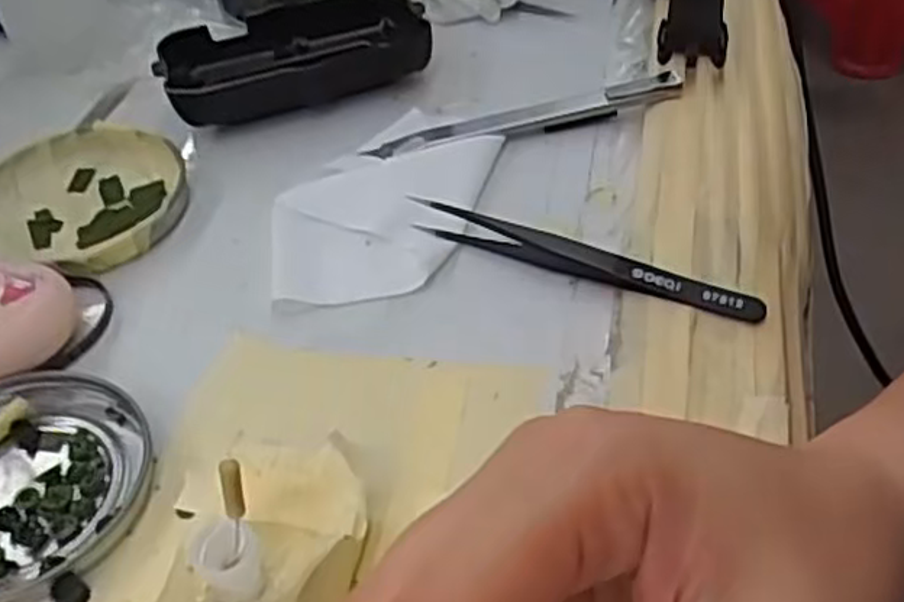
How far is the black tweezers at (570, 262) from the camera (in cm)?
32.7
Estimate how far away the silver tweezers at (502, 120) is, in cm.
38.5
